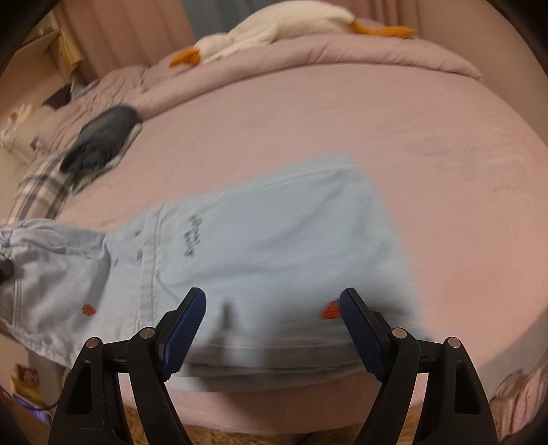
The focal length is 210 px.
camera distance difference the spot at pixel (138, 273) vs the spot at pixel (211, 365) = 5.2 cm
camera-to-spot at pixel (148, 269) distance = 17.7 cm
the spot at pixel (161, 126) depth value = 43.4 cm
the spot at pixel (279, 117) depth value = 30.0 cm
